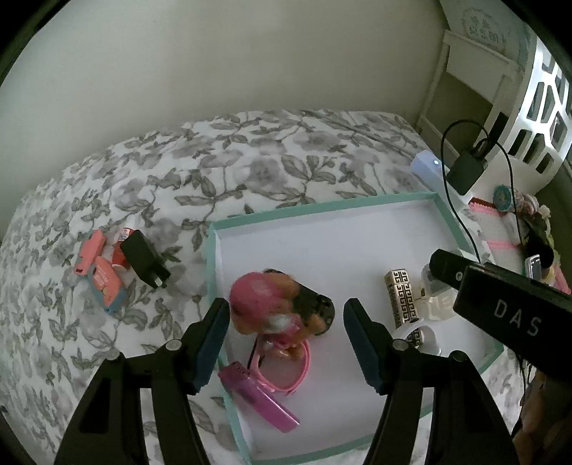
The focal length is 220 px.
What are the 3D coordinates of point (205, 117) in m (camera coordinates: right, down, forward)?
(-0.176, -0.283, 0.403)

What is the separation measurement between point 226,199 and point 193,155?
12.5 cm

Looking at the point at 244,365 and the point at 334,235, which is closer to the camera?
the point at 244,365

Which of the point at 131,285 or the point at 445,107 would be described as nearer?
the point at 131,285

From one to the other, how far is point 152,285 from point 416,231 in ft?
1.022

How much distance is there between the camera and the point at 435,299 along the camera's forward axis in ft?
0.566

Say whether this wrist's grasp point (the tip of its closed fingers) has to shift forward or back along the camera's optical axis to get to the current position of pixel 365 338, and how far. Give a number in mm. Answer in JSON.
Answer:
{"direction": "back", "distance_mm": 52}

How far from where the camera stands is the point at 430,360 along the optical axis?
0.063m

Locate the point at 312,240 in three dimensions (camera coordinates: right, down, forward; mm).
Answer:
(30, -6, 232)

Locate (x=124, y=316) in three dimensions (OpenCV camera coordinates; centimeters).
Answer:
(-17.9, 7.9, 18.7)

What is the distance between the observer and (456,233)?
0.217 m

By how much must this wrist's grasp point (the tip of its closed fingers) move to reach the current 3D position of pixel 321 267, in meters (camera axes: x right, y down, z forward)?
(0.037, -0.014, 0.087)

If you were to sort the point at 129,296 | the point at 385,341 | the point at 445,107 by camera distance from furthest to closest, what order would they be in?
the point at 445,107
the point at 129,296
the point at 385,341

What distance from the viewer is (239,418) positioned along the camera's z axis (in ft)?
0.429

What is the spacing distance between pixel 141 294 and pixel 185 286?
5.7 centimetres

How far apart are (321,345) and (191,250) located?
6.55 inches

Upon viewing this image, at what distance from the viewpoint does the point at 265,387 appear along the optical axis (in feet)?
0.483

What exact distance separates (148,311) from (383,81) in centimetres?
60.8

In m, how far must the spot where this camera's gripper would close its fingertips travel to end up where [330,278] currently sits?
0.092

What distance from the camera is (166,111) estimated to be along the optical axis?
0.363m

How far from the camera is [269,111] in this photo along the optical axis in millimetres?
378

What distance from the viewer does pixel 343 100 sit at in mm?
412

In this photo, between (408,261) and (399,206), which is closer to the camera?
(408,261)

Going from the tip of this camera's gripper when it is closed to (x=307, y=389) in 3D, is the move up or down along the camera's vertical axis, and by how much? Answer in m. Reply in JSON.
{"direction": "down", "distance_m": 0.089}

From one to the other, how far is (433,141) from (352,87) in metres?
0.238

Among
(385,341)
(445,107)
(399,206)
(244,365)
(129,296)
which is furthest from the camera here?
(445,107)

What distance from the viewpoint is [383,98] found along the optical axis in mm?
404
